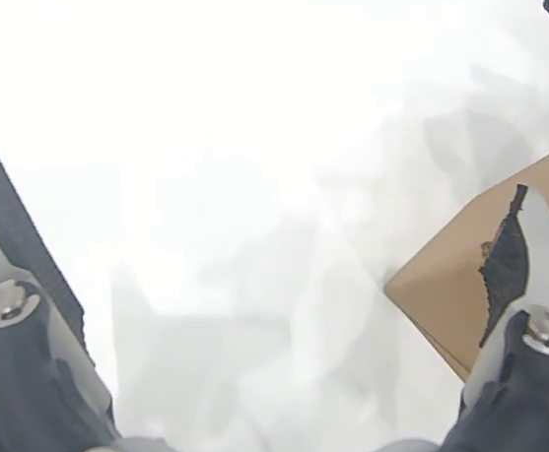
Prompt: Does the spot at pixel (48, 8) appear closer to the camera than the spot at pixel (142, 377) in this picture?
Response: No.

Prompt: Depth reading at the spot at pixel (263, 439) (millimetres)?
Response: 203 millimeters.

Prompt: distance camera the spot at pixel (129, 2)
Measure in millimetres.
Response: 246 millimeters.

Prompt: Is the spot at pixel (167, 326) less than 380 millimeters away from where the picture was taken?
Response: Yes.

Prompt: The spot at pixel (163, 311) and the spot at pixel (48, 8): distance (millimetres)?
Response: 170 millimeters.

Prompt: From this vantage point, how far off is the spot at pixel (373, 253) (millimetres)?
Response: 231 millimeters.

Prompt: In this picture, how far from the camera is the spot at pixel (163, 311) (millimetres)?
Response: 209 millimeters.

